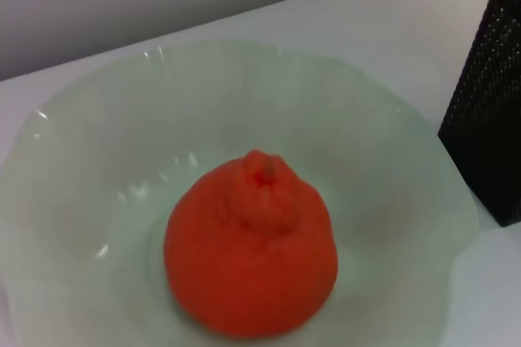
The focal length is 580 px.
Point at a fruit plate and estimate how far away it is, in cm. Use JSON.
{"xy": [79, 152], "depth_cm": 30.4}
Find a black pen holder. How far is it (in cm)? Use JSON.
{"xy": [520, 124], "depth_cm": 29.3}
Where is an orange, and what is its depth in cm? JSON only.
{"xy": [252, 258], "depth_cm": 25.3}
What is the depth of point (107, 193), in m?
0.320
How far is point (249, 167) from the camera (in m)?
0.250
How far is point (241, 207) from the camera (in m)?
0.249
